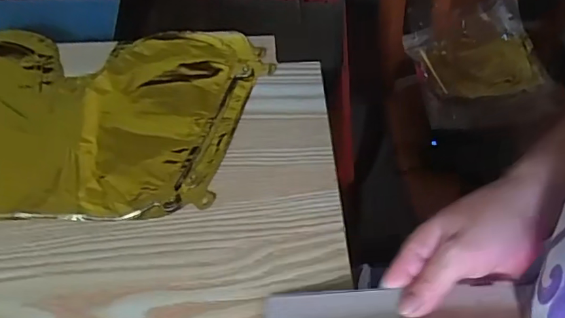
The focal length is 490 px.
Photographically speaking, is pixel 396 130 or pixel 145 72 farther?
pixel 396 130

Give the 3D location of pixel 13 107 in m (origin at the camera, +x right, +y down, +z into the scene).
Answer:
(-0.231, -0.044, 0.460)

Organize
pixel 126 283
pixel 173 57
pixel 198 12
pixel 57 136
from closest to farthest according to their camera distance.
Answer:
pixel 126 283 < pixel 57 136 < pixel 173 57 < pixel 198 12

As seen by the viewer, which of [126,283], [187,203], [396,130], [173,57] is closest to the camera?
[126,283]

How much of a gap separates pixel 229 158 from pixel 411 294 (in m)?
0.193

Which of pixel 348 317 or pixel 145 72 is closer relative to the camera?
pixel 348 317

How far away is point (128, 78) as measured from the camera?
1.555ft

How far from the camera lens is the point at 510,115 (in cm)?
80.1

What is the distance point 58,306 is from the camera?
34.7 centimetres

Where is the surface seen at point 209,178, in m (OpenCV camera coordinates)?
(-0.058, 0.017, 0.410)

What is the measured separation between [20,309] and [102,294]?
0.172 feet

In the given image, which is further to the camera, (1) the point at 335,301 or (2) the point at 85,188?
(2) the point at 85,188

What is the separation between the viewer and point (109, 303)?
34.8 centimetres

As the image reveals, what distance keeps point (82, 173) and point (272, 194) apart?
14.8 cm

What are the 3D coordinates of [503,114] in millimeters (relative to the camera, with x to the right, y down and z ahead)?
(374, -75, 802)

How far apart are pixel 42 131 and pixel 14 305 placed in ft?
0.506

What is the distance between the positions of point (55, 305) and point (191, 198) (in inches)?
4.63

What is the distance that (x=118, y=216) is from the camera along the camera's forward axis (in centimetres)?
39.0

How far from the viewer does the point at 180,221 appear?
15.23 inches

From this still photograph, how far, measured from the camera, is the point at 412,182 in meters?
0.860

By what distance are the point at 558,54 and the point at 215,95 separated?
87.3 cm

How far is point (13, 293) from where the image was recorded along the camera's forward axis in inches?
14.06

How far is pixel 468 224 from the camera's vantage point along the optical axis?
302 millimetres
